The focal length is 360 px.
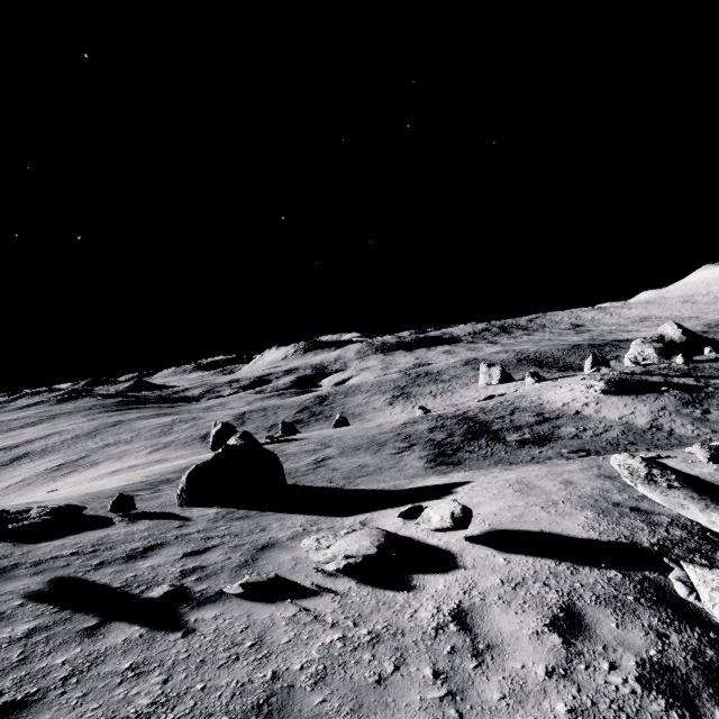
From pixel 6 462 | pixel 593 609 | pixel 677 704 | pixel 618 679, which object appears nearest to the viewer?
pixel 677 704

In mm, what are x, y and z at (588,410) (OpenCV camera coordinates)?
(16425, 3672, 25828)

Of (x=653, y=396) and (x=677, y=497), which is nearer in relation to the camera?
(x=677, y=497)

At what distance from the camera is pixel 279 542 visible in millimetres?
6965

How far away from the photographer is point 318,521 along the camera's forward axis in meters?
8.33

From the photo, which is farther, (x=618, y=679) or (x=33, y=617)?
(x=33, y=617)

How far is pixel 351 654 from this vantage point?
11.5 ft

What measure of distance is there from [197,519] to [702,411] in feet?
95.7

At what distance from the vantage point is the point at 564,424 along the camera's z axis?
907 inches

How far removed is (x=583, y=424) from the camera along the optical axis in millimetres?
22656

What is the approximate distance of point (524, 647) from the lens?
11.1 ft

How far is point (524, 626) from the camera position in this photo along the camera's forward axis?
12.0ft

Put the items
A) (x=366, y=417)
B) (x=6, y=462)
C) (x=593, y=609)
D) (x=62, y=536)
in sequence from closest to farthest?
(x=593, y=609)
(x=62, y=536)
(x=366, y=417)
(x=6, y=462)

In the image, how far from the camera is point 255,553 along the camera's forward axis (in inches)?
251

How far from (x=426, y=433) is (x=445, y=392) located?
166ft

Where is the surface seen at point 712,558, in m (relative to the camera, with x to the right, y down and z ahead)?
(4.37, 2.47, 4.45)

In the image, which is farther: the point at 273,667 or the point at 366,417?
the point at 366,417

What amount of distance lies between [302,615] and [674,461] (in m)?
11.2

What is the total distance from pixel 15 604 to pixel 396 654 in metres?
4.99

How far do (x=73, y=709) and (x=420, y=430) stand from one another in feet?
72.1

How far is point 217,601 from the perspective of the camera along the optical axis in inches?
183

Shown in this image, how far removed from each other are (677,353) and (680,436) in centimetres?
5209

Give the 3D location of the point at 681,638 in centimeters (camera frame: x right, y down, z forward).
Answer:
(290, 251, 323)
